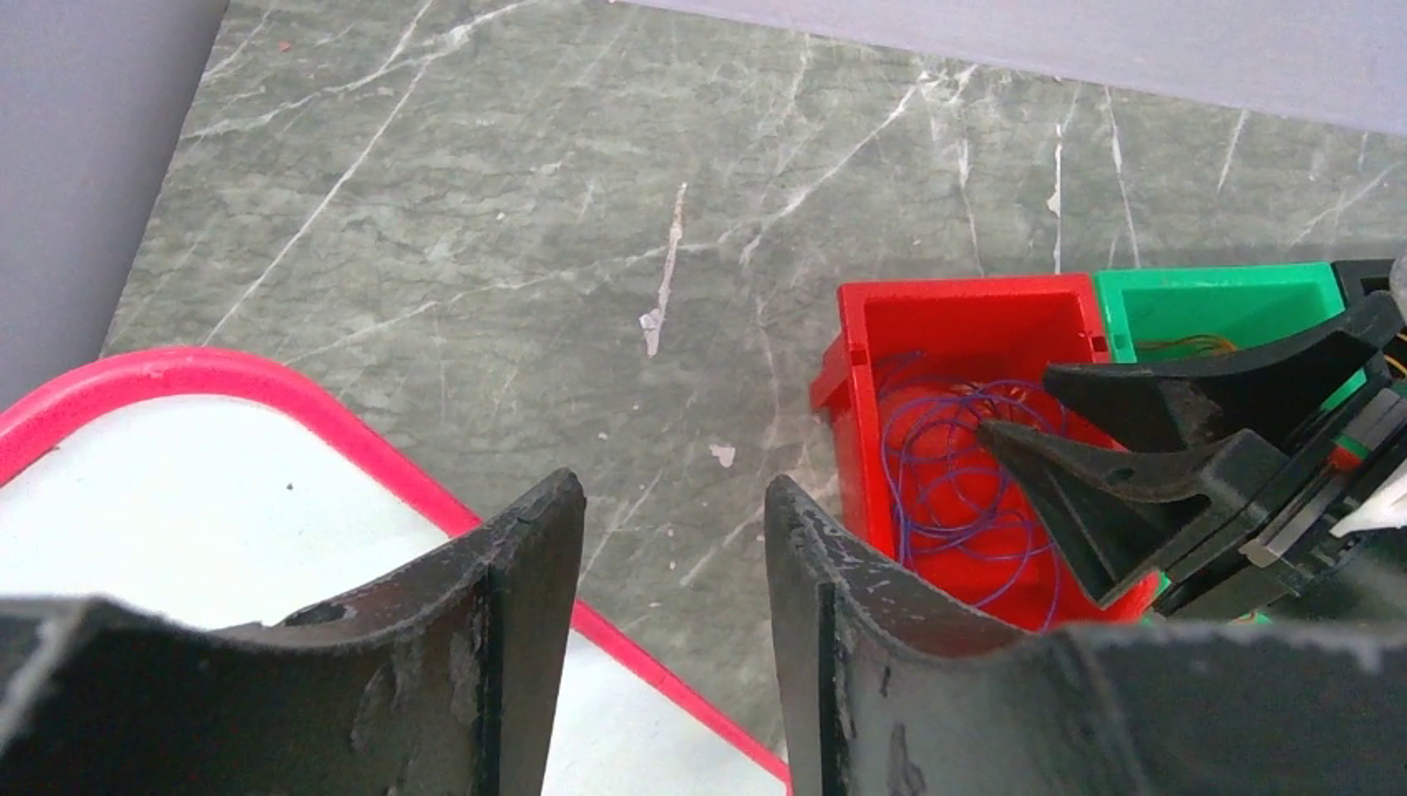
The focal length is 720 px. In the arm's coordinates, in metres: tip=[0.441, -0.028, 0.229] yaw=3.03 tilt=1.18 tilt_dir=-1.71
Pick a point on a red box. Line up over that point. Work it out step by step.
Red box: pixel (994, 327)
Going straight down, the gripper lands at: (653, 563)
Gap right in the picture ≈ 0.164 m
Gap up in the picture ≈ 0.114 m
Picture right, in the arm's axes = (cos(yaw), sin(yaw)) = (cos(3.03), sin(3.03)) = (-0.994, 0.111)
Picture up, in the arm's axes = (-sin(yaw), cos(yaw)) = (-0.111, -0.994)
Move = gap right × picture right + gap up × picture up = 0.164 × (-0.994, 0.111) + 0.114 × (-0.111, -0.994) = (-0.176, -0.095) m
New position = tip + move = (0.441, -0.028) + (-0.176, -0.095) = (0.265, -0.123) m
Length of the move = √((-0.176)² + (-0.095)²) = 0.200 m
Lined up before moving (within 0.02 m)? 0.200 ≥ 0.02, so no
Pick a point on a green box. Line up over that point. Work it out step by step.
Green box: pixel (1248, 305)
Going straight down, the gripper lands at: (653, 563)
Gap right in the picture ≈ 0.287 m
Gap up in the picture ≈ 0.124 m
Picture right, in the arm's axes = (cos(yaw), sin(yaw)) = (cos(3.03), sin(3.03)) = (-0.994, 0.111)
Picture up, in the arm's axes = (-sin(yaw), cos(yaw)) = (-0.111, -0.994)
Move = gap right × picture right + gap up × picture up = 0.287 × (-0.994, 0.111) + 0.124 × (-0.111, -0.994) = (-0.299, -0.091) m
New position = tip + move = (0.441, -0.028) + (-0.299, -0.091) = (0.142, -0.119) m
Length of the move = √((-0.299)² + (-0.091)²) = 0.313 m
Lined up before moving (within 0.02 m)? 0.313 ≥ 0.02, so no
